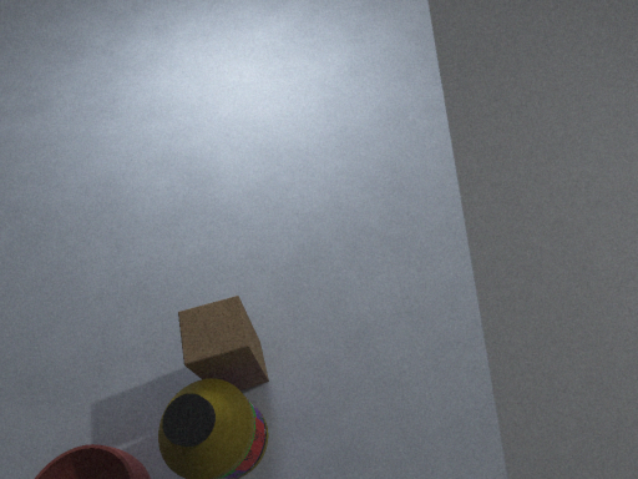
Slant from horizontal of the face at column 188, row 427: 0°
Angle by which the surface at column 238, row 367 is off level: 90°
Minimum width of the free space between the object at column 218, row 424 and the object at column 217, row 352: 0.7 cm
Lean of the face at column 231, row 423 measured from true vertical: 35°
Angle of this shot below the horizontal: 59°
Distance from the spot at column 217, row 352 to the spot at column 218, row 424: 4.9 cm
